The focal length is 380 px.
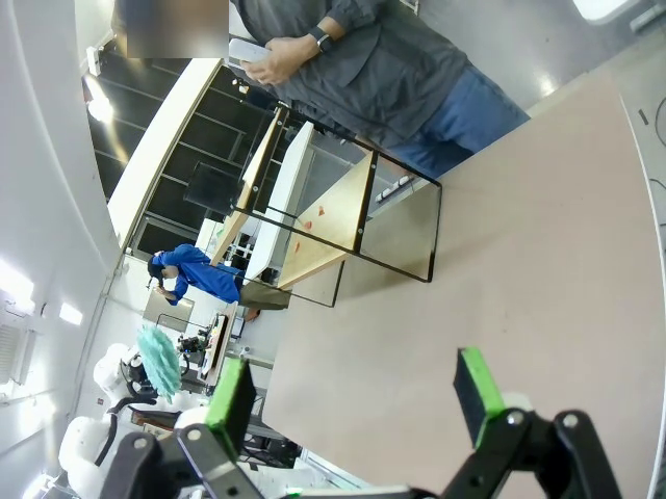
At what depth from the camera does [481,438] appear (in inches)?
3.68

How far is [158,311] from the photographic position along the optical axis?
4860mm

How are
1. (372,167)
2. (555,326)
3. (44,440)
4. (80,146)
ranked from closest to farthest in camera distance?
(555,326) → (372,167) → (80,146) → (44,440)

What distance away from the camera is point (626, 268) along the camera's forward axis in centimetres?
31.1

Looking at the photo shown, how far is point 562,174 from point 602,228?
11.1cm

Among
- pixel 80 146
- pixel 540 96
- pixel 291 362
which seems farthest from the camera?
pixel 80 146

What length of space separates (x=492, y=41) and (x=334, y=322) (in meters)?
2.344

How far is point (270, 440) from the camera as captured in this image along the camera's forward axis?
2395 mm

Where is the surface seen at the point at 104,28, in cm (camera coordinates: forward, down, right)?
(419.3, -351.2, -351.8)

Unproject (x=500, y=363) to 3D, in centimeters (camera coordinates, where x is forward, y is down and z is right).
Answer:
(43.8, 13.8, 21.6)

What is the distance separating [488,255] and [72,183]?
3295 millimetres

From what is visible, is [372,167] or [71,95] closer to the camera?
[372,167]

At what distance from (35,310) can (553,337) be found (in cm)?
370.7

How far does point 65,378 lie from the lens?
3.821 metres

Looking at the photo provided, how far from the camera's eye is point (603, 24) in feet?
4.110

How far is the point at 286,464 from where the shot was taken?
7.792 feet

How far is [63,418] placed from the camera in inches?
157.97

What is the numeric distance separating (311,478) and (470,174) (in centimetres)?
94.9

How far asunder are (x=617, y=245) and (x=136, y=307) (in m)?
5.576

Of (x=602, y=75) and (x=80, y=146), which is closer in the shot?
(x=602, y=75)

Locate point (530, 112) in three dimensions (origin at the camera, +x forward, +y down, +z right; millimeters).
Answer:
(1678, -758, 1035)

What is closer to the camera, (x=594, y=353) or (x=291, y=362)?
(x=594, y=353)

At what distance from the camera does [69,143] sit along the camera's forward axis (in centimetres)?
227.9
